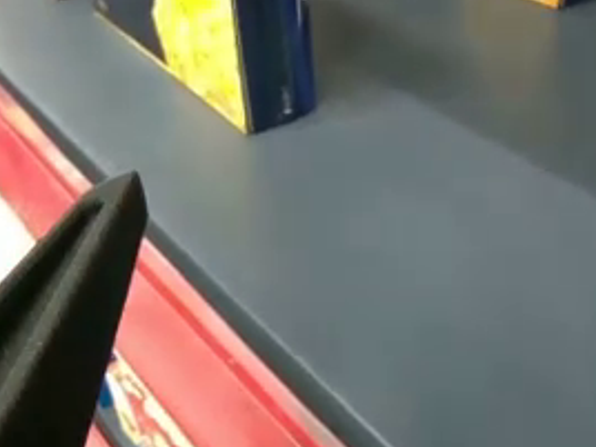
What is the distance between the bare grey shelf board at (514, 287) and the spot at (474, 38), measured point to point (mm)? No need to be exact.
191
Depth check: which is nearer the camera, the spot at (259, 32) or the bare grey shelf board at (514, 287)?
bare grey shelf board at (514, 287)
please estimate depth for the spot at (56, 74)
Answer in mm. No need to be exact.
404
